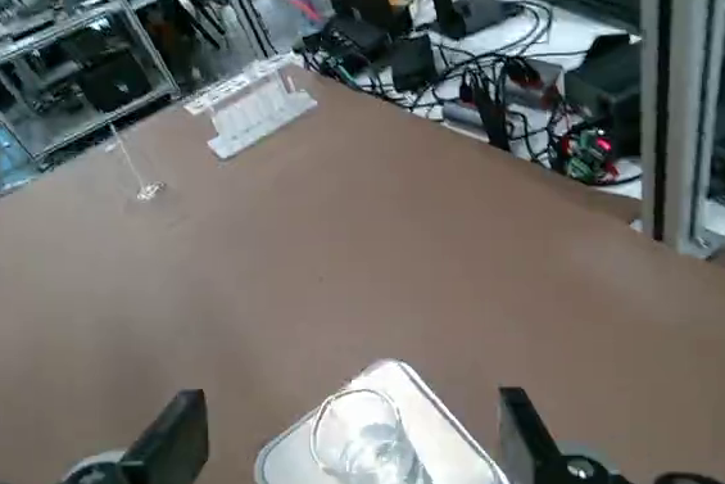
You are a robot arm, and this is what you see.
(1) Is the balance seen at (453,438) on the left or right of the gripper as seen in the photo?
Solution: right
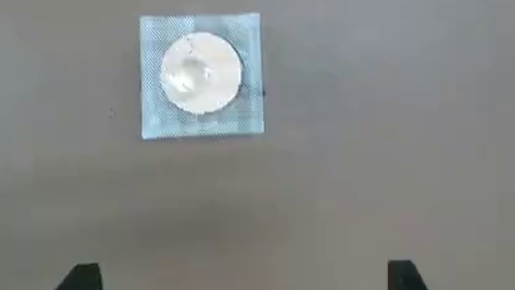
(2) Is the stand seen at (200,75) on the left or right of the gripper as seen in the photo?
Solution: left
